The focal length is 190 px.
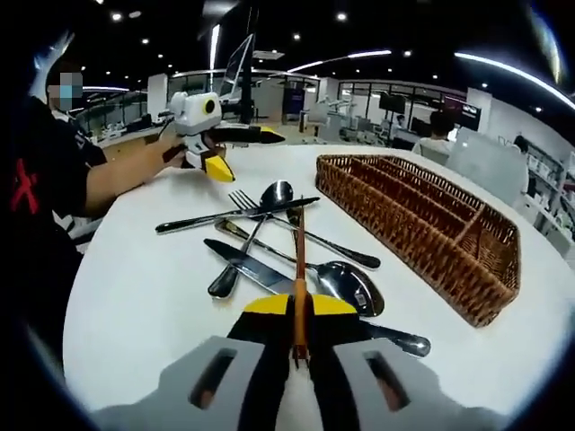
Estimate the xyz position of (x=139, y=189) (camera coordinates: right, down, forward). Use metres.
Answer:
(-0.307, -0.036, 0.273)

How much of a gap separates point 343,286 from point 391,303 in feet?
0.16

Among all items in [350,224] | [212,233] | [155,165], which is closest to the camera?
[212,233]

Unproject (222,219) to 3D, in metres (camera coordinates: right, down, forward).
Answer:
(-0.092, 0.013, 0.219)

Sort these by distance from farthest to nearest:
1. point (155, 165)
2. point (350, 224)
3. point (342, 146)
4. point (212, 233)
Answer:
1. point (342, 146)
2. point (155, 165)
3. point (350, 224)
4. point (212, 233)

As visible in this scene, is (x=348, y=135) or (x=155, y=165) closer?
(x=155, y=165)

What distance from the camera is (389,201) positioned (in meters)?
0.19

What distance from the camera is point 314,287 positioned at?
0.493ft

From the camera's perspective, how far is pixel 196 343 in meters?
0.09

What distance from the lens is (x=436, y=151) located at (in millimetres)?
1201

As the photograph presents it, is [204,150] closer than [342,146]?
Yes

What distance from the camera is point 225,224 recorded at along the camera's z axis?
8.24 inches

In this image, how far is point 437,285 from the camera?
13.9 cm

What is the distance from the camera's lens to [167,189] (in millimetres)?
280

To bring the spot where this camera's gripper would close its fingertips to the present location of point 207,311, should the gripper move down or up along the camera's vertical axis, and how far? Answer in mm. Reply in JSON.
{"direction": "down", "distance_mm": 24}

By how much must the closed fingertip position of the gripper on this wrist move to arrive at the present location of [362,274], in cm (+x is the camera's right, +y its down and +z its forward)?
(4.7, 0.3, 2.7)

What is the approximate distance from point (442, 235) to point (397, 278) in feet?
0.20

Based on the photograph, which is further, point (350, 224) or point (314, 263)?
point (350, 224)

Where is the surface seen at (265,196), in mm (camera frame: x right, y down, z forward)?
(-45, -17, 262)

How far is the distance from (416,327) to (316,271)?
0.346 feet

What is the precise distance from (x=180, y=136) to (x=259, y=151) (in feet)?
0.88

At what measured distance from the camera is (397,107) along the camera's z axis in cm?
305.4

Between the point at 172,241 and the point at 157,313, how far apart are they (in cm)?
9.4

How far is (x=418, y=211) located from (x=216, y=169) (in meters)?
0.28

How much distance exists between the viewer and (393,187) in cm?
26.9

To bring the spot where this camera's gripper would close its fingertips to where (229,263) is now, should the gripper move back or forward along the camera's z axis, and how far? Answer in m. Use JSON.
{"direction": "forward", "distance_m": 0.033}

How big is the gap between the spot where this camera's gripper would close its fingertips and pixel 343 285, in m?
0.04
